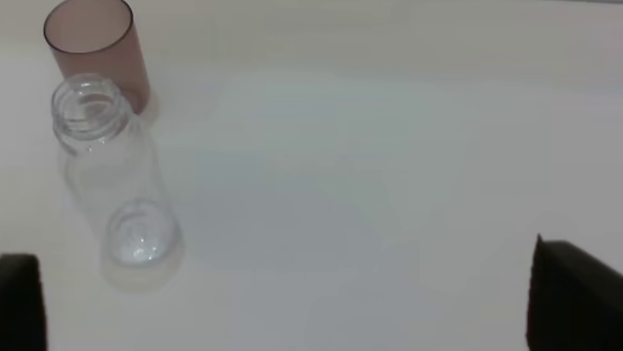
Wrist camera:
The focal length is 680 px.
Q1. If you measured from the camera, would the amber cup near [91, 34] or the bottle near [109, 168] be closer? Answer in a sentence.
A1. Comparing the amber cup near [91, 34] and the bottle near [109, 168], the smaller distance from the camera belongs to the bottle.

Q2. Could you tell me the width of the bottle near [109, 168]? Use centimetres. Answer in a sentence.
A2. The width of the bottle near [109, 168] is 5.4 cm.

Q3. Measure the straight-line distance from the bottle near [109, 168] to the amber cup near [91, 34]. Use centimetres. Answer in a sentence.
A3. The segment joining the bottle near [109, 168] and the amber cup near [91, 34] has a length of 16.9 cm.

